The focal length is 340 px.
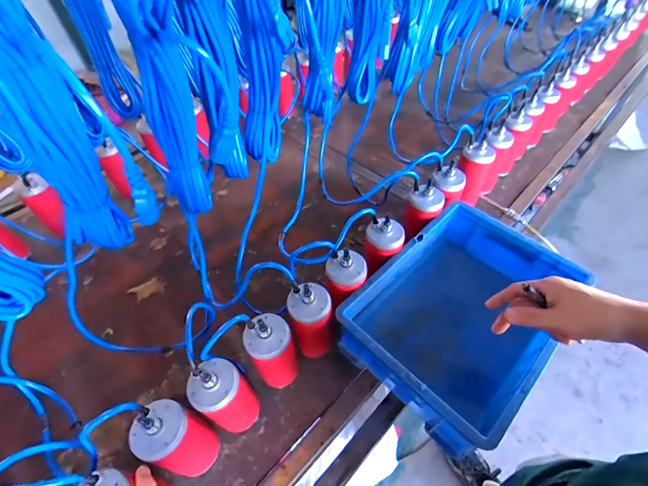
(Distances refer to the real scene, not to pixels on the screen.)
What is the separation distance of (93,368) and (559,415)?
60.85 inches

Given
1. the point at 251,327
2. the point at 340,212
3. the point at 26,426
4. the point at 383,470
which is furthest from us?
the point at 383,470

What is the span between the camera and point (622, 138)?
208.9cm

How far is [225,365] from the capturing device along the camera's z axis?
1.689 feet

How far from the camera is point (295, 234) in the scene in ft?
2.836

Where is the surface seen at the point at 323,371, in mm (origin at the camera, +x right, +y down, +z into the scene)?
(-1, 252, 659)

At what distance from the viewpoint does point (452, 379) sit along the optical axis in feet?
2.199

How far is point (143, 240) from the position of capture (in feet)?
2.956

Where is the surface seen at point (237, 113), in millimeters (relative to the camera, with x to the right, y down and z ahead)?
(-129, -192, 499)

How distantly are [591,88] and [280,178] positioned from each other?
48.01 inches

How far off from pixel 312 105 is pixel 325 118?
3.5 cm

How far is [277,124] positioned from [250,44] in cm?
13.6

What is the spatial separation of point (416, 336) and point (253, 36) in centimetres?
59.1

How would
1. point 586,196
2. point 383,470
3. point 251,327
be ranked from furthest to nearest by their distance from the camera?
point 586,196, point 383,470, point 251,327

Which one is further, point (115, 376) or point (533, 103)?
point (533, 103)

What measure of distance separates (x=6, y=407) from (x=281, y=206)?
69.7cm

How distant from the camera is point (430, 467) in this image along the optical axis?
115.9 cm

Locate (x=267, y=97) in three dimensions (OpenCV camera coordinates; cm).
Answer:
(-8.4, -21.7, 50.0)

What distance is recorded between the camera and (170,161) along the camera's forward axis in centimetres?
45.8

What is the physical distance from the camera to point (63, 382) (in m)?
0.669

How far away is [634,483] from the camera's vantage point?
0.916 feet

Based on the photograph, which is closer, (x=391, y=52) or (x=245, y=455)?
(x=245, y=455)

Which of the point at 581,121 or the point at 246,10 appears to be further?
the point at 581,121
